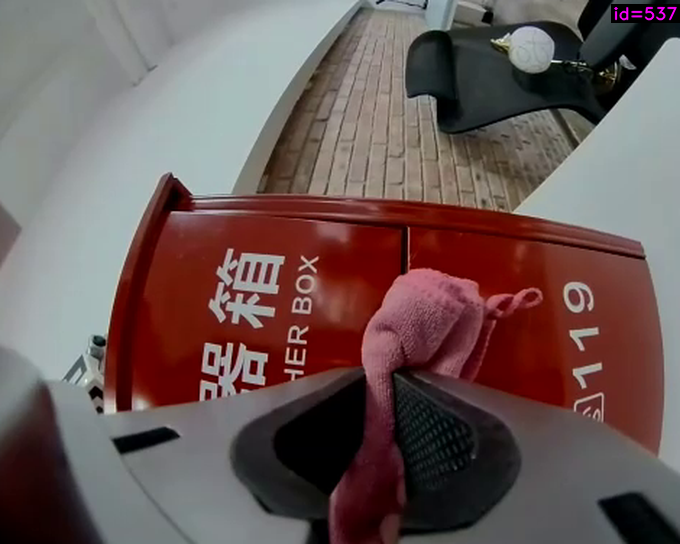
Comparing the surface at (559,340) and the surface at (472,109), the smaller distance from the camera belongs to the surface at (559,340).
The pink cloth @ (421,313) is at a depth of 9.9 centimetres.
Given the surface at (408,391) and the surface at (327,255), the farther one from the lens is the surface at (327,255).
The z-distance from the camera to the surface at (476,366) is 10.4 centimetres.
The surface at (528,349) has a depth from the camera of 10.4 centimetres.
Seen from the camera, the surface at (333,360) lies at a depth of 12.0 centimetres.
